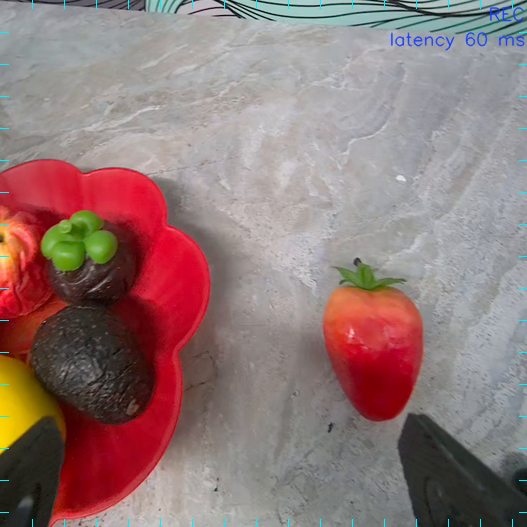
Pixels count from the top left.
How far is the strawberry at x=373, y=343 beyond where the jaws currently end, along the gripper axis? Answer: Around 9.0 centimeters forward.
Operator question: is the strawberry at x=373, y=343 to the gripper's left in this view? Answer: No.
